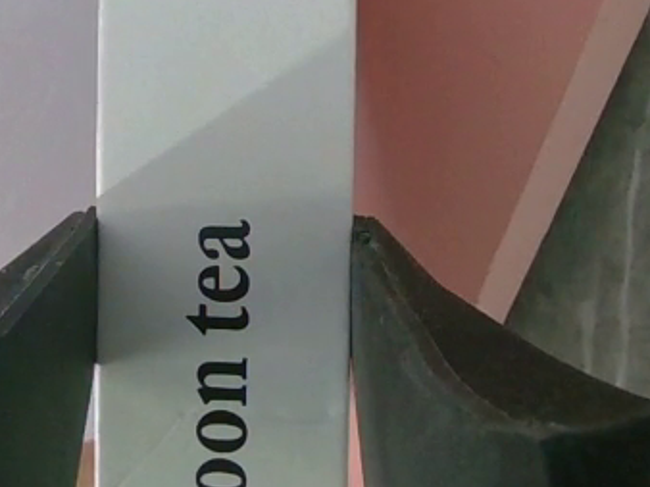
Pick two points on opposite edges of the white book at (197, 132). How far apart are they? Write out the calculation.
Actual span ≈ 4.2 cm
Edges: (98, 131), (352, 134)
Span in the image = √((352 − 98)² + (134 − 131)²) = 254 px
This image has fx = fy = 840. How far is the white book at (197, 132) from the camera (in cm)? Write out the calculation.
Distance from the camera = focal length × actual span ÷ span in the image = 840 × 4.2 ÷ 254 = 13.9 cm
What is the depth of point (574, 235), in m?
0.24
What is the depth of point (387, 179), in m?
0.28
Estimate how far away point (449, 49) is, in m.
0.24
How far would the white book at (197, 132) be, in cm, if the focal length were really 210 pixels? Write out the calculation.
Distance from the camera = focal length × actual span ÷ span in the image = 210 × 4.2 ÷ 254 = 3.5 cm
